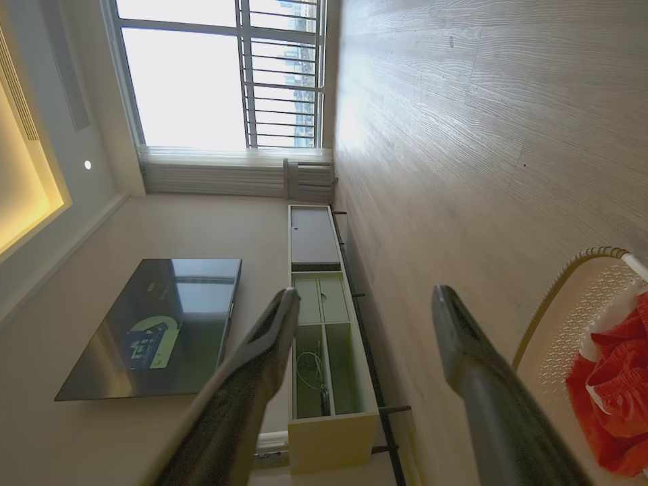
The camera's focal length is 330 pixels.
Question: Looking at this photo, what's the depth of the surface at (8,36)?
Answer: It's about 2.54 metres away.

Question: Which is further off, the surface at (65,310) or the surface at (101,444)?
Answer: The surface at (65,310) sits farther back.

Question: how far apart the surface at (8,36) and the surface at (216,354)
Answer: About 2.79 metres, straight-line.

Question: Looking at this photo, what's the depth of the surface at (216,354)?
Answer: Its depth is about 1.91 metres.

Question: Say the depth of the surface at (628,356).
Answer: That's 0.35 metres.

